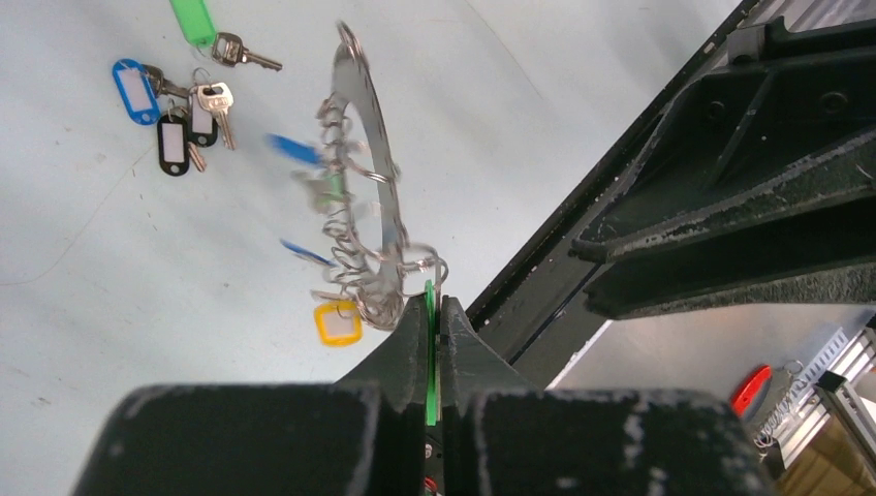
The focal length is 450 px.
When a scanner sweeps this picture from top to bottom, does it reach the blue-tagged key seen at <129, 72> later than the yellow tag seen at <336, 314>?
No
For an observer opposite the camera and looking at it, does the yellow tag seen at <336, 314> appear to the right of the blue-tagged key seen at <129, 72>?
No
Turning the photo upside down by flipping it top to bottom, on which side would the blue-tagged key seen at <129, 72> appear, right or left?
Left
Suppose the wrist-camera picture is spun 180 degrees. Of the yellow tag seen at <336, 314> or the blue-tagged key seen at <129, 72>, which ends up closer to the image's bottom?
The blue-tagged key
